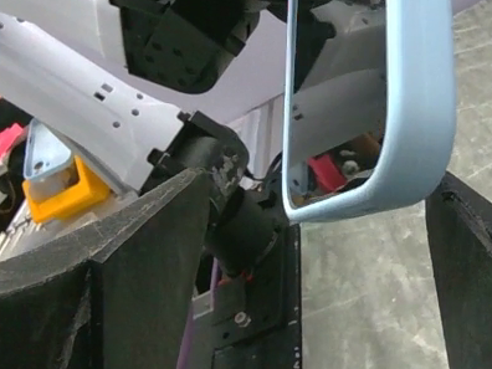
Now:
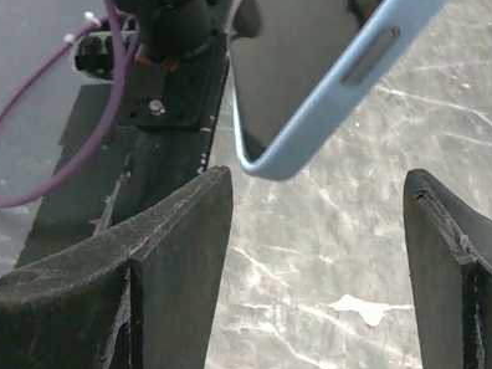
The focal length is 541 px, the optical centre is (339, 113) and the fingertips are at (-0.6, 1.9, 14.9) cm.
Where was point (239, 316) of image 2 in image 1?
out of view
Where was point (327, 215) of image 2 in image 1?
[428, 362]
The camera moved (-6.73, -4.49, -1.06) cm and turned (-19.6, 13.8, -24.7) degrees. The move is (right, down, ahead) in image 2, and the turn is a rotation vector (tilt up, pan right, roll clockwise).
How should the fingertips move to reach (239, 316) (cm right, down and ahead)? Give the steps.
Same point in image 1: out of view, so can't triangulate
Depth ≈ 35.2 cm
Right of the camera = (x − centre x) × depth ÷ focal length = (239 − 339) × 35.2 ÷ 541 = -6.5 cm
Down from the camera = (y − centre y) × depth ÷ focal length = (316 − 113) × 35.2 ÷ 541 = 13.2 cm
From the fingertips = (right, down, depth) − fingertips = (-6.5, 13.2, 35.2) − (-0.6, 1.9, 14.9) = (-5.9, 11.3, 20.3) cm
Between the fingers? no
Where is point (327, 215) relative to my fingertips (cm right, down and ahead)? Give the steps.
Same point in image 1: (428, 362)
Lens distortion: small
Without the rotation = (428, 362) rotated by (19.6, -13.8, 24.7) degrees = (232, 153)
Shift in x = 232 − 327 = -95 px
Pixels from centre = 232 − 339 = -107 px
Depth = (focal length × move right − pixels from centre × move ahead) ÷ shift = (541 × (-6.73) − (-107) × (-1.06)) ÷ (-95) = (-3640.93 − 113.42) ÷ (-95) = -3754.35 ÷ (-95) = 39.5 cm
Right of the camera = (x − centre x) × depth ÷ focal length = (327 − 339) × 39.5 ÷ 541 = -0.9 cm
Down from the camera = (y − centre y) × depth ÷ focal length = (215 − 113) × 39.5 ÷ 541 = 7.4 cm
From the fingertips = (right, down, depth) − fingertips = (-0.9, 7.4, 39.5) − (-0.6, 1.9, 14.9) = (-0.3, 5.5, 24.6) cm
Between the fingers? no
